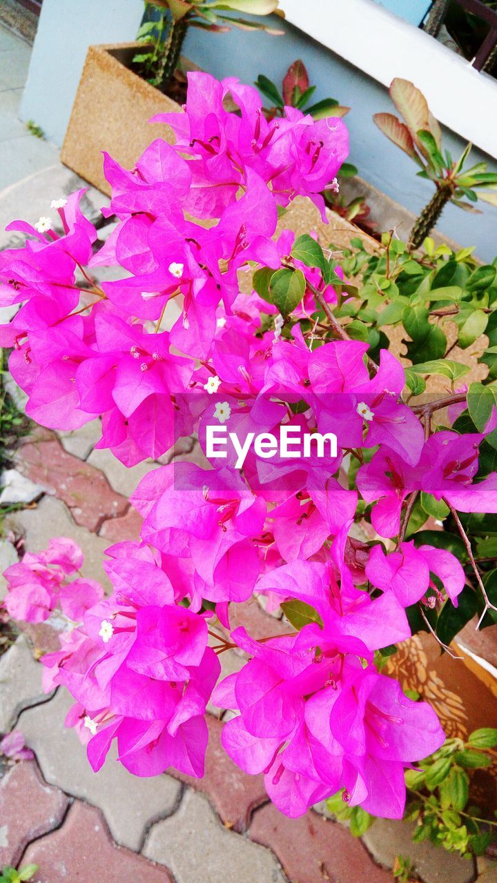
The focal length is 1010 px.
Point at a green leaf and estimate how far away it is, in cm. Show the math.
Location: (456, 615)
Edges: (440, 640), (472, 590)
Apparent size = √((472 − 440)² + (640 − 590)²) = 59 px
True size ≈ 4.6 cm
Depth = focal length × true size ÷ apparent size = 1010 × 4.6 ÷ 59 = 78.7 cm
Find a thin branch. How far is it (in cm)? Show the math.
Location: (472, 563)
Edges: (444, 497), (480, 626)
Apparent size = √((480 − 444)² + (626 − 497)²) = 134 px
True size ≈ 8.9 cm
Depth = focal length × true size ÷ apparent size = 1010 × 8.9 ÷ 134 = 67.1 cm
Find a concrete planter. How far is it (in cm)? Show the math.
Location: (112, 115)
Edges: (94, 185), (131, 44)
Apparent size = √((131 − 94)² + (185 − 44)²) = 146 px
True size ≈ 24.1 cm
Depth = focal length × true size ÷ apparent size = 1010 × 24.1 ÷ 146 = 166.7 cm
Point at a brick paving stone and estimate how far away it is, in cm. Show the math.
Location: (101, 785)
Edges: (21, 715), (152, 820)
Apparent size = √((152 − 21)² + (820 − 715)²) = 168 px
True size ≈ 18.0 cm
Depth = focal length × true size ÷ apparent size = 1010 × 18.0 ÷ 168 = 108.2 cm
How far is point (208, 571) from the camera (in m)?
0.647
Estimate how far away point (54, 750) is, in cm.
108.3
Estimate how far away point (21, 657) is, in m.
1.151
